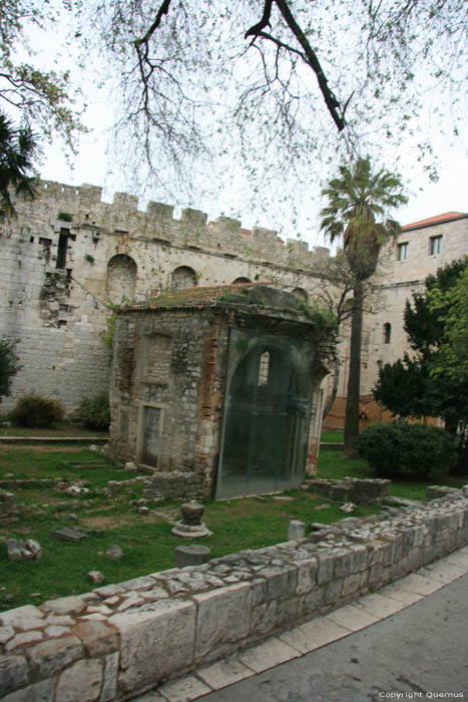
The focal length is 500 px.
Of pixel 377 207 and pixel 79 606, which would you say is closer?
pixel 79 606

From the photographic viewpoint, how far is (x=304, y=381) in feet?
44.3

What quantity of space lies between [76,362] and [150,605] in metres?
17.6

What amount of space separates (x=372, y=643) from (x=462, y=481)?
43.6 ft

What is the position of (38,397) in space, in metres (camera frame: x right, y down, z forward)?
(-7.23, 1.72, 18.48)

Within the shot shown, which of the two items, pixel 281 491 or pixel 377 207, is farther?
pixel 377 207

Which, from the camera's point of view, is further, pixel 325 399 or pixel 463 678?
pixel 325 399

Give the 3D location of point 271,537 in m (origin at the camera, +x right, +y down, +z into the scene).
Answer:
(0.65, 3.27, 8.80)

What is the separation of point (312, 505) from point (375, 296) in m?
19.5

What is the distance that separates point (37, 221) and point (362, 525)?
17.5m

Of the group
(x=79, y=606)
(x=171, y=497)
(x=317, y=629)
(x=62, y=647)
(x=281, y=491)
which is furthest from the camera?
(x=281, y=491)

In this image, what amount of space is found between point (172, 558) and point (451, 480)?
1226 centimetres

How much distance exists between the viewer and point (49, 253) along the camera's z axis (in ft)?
64.7

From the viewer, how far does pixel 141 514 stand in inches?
387

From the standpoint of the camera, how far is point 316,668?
414cm

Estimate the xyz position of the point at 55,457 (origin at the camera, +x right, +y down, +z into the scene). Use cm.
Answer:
(-503, 301, 1408)

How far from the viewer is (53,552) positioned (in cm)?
713

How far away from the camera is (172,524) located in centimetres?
925

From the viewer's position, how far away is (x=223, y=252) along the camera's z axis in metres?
23.7

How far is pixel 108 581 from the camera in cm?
623

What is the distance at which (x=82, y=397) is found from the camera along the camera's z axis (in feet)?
66.4

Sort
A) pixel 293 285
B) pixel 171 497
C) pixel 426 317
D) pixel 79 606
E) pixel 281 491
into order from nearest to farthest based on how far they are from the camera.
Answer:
pixel 79 606
pixel 171 497
pixel 281 491
pixel 426 317
pixel 293 285

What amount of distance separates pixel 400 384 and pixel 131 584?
16.0 metres
